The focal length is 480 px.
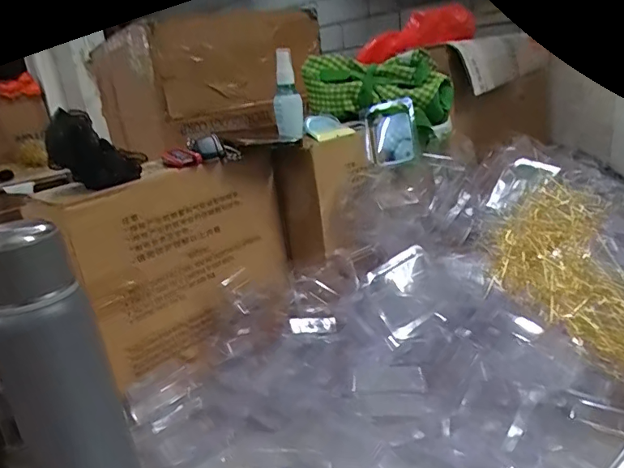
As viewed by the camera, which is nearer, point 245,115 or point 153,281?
point 153,281

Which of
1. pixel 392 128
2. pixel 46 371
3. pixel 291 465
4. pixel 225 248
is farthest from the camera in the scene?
pixel 392 128

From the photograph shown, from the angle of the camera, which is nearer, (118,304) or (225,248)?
(118,304)

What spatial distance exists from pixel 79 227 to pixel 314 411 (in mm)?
313

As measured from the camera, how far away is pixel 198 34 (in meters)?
0.743

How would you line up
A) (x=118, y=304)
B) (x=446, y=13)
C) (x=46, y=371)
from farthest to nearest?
1. (x=446, y=13)
2. (x=118, y=304)
3. (x=46, y=371)

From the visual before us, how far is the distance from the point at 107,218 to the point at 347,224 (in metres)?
0.310

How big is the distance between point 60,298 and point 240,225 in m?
0.277

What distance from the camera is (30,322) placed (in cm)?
38.6

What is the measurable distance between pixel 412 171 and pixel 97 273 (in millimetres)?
418

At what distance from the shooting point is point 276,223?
0.669 meters

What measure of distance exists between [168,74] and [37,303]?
45.7 cm

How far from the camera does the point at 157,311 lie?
0.577m

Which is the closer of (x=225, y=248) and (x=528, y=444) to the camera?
(x=528, y=444)

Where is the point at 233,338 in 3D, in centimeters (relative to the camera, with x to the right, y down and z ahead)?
(-9.8, 13.2, 60.4)

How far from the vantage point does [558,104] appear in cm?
93.5

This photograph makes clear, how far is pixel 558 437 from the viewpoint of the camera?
1.458 ft

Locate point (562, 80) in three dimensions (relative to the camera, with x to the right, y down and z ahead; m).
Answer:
(0.474, -0.290, 0.912)

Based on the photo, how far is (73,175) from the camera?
59.4 cm

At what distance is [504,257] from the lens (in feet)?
1.546

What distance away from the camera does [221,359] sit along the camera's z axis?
59.8cm

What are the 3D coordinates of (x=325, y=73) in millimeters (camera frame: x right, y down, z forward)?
(20, -241, 723)

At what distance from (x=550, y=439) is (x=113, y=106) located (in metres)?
1.079
